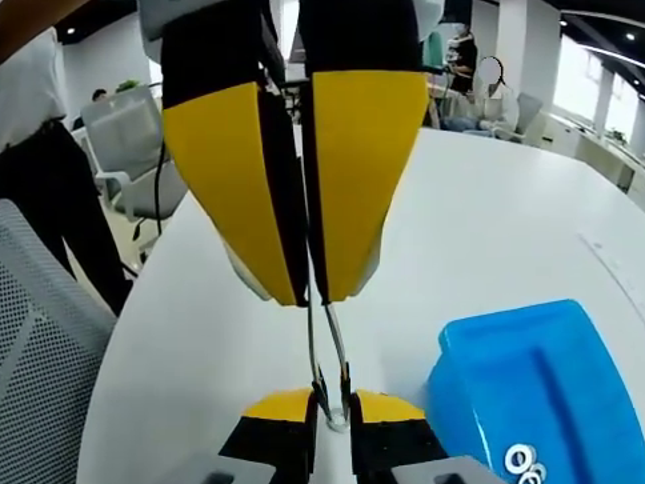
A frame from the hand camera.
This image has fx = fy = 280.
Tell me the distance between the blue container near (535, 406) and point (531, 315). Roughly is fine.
~7 centimetres
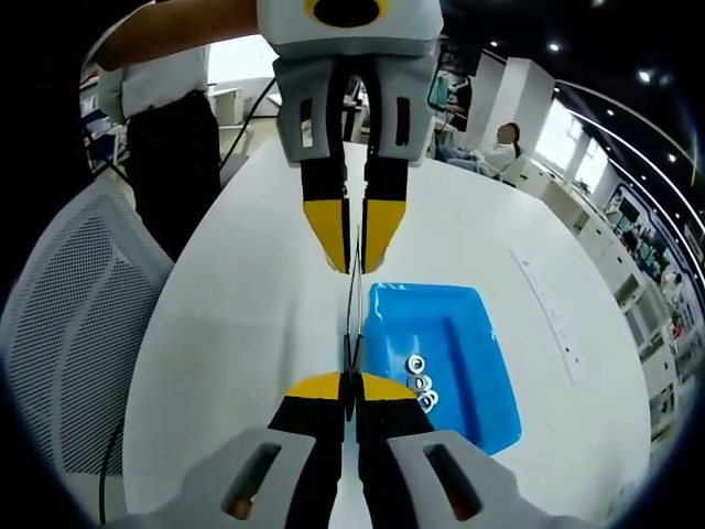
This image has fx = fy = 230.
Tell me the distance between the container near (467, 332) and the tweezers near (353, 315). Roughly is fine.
~13 centimetres
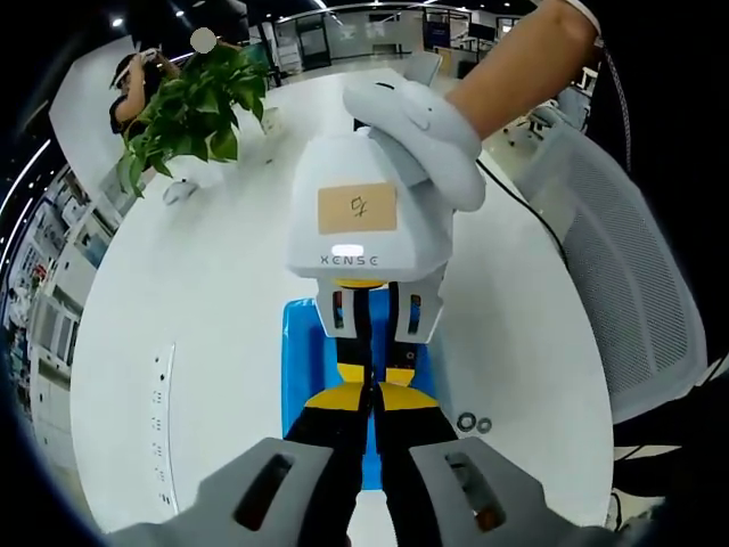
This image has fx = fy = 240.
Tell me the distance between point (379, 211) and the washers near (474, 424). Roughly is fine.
~22 centimetres
